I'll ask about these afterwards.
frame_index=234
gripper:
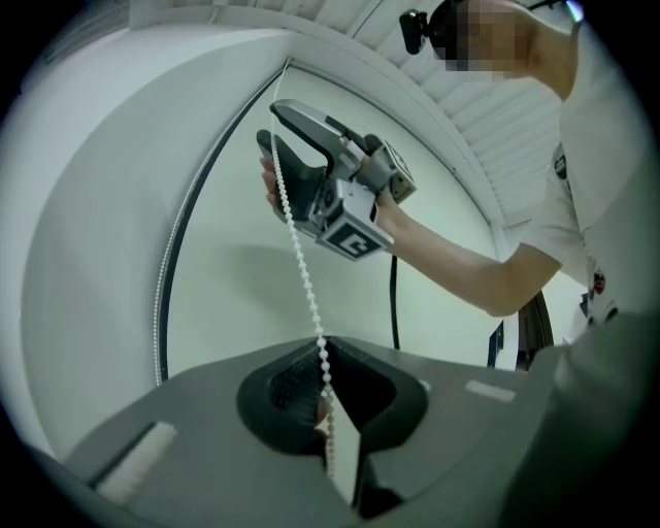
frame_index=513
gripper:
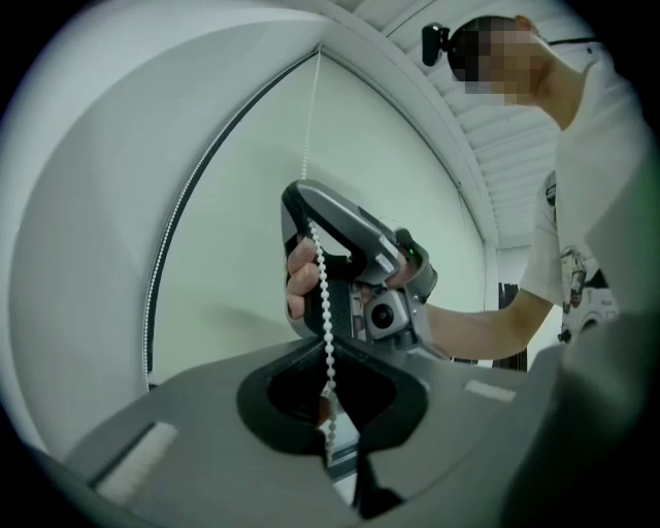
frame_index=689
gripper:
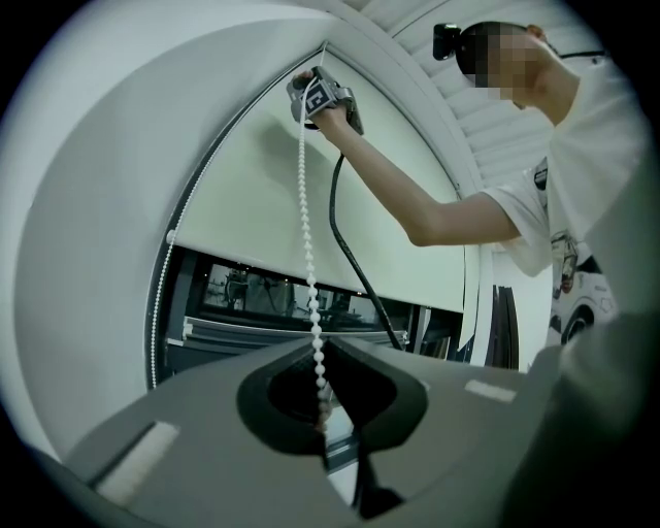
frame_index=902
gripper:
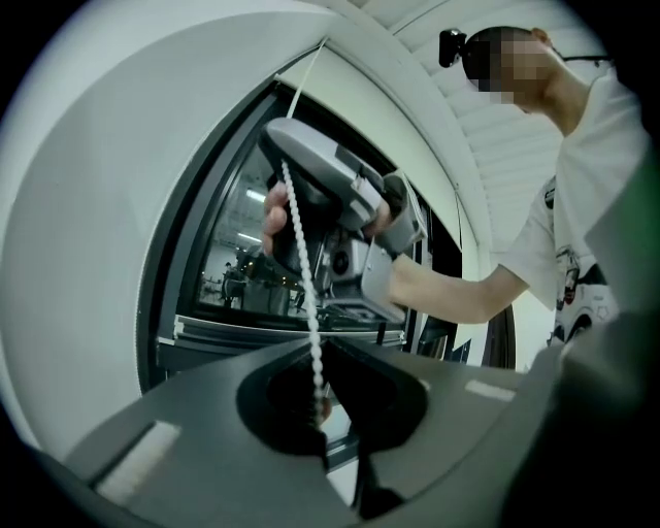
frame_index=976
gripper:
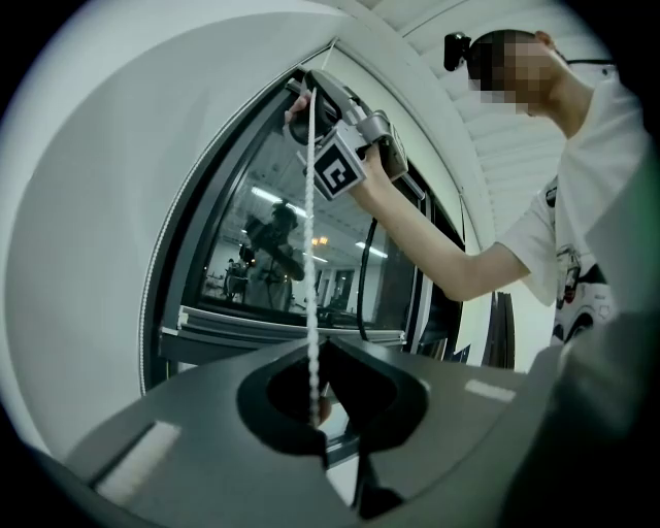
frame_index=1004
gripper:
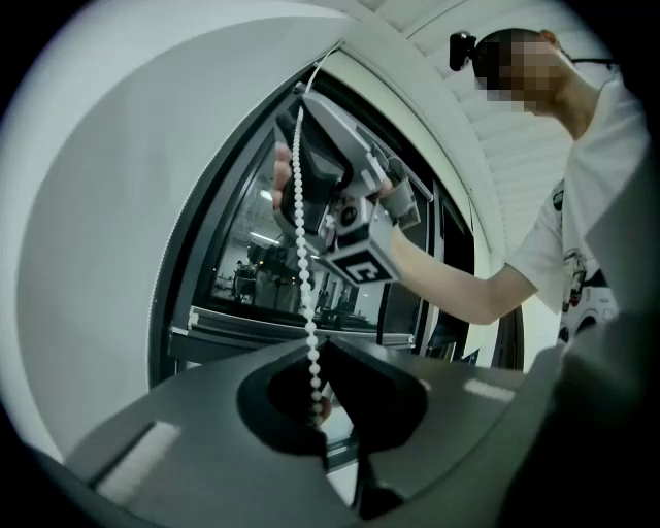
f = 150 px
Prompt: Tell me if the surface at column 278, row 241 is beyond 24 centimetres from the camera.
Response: Yep

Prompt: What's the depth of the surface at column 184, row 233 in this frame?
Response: Approximately 20.9 centimetres

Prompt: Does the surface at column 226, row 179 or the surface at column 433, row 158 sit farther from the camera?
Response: The surface at column 433, row 158

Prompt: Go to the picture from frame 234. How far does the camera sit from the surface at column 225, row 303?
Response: Approximately 19.9 centimetres

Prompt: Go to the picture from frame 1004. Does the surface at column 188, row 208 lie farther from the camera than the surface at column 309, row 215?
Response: Yep

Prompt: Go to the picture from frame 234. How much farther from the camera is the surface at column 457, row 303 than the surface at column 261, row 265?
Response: Approximately 28.4 centimetres

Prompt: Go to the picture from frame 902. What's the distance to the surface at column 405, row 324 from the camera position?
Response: Approximately 58.3 centimetres

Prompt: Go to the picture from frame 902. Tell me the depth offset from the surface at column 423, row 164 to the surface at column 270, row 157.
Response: Approximately -64.3 centimetres

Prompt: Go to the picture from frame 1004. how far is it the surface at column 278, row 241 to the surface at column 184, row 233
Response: Approximately 19.1 centimetres

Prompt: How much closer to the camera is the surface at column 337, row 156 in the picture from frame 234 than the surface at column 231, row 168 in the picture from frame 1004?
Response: 11.8 centimetres

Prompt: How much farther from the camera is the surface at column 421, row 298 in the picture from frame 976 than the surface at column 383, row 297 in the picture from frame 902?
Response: 49.5 centimetres

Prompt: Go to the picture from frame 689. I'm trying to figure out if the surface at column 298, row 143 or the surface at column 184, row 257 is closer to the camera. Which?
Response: The surface at column 184, row 257

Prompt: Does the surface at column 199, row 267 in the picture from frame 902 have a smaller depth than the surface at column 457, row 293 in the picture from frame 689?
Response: Yep

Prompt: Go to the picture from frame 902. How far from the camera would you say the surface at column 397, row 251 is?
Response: Approximately 12.1 centimetres

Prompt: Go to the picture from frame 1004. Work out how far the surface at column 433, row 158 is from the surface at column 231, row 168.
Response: Approximately 105.5 centimetres

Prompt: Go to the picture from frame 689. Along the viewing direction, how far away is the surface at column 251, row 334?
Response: Approximately 27.9 centimetres

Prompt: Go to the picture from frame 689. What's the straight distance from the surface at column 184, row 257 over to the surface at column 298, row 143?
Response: Approximately 33.0 centimetres

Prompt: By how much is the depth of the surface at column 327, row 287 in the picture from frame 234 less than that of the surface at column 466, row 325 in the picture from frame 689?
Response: 73.0 centimetres

